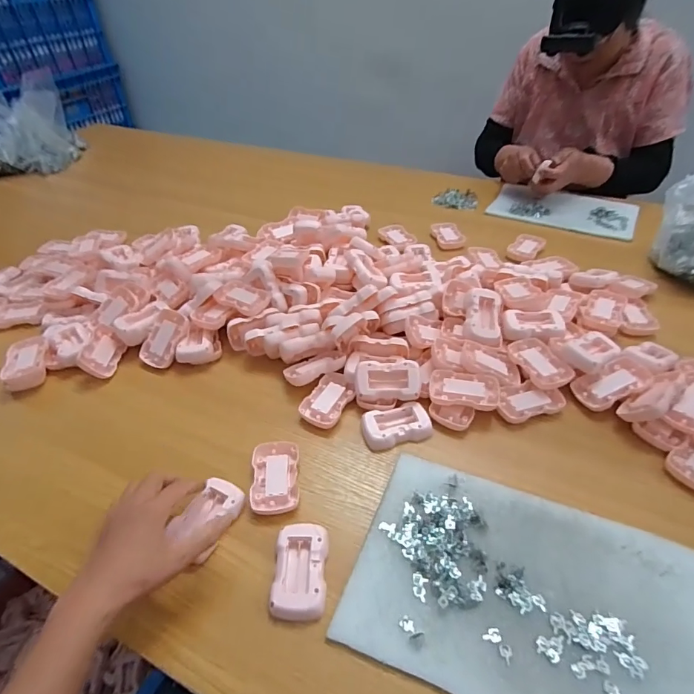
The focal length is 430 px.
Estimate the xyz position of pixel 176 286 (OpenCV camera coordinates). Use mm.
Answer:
(-293, -102, 733)

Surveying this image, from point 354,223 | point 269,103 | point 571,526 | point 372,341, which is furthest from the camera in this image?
point 269,103

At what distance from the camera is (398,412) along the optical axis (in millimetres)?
555

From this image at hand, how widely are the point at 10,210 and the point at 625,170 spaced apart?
61.93 inches

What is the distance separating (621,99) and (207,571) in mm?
1257

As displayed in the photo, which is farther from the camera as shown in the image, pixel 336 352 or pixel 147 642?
pixel 336 352

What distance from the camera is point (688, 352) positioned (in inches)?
31.72

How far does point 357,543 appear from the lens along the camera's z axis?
1.438 ft

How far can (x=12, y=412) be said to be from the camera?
0.587 m

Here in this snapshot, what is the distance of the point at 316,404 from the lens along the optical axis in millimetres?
569

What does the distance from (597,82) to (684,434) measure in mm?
900

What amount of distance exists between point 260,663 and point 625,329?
25.51 inches

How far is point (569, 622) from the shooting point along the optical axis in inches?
14.89

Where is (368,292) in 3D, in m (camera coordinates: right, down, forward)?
(0.031, -0.080, 0.638)

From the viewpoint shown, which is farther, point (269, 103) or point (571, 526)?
point (269, 103)

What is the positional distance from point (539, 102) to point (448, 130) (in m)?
0.537

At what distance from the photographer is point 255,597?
0.407 m

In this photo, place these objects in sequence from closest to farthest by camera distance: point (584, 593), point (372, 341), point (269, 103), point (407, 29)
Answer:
point (584, 593), point (372, 341), point (407, 29), point (269, 103)

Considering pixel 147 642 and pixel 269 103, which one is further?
pixel 269 103

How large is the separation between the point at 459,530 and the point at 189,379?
42.0cm

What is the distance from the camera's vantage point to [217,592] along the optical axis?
1.351ft

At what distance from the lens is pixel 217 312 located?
2.181 feet

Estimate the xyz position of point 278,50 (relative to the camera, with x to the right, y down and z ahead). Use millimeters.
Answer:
(-265, -1142, 1676)
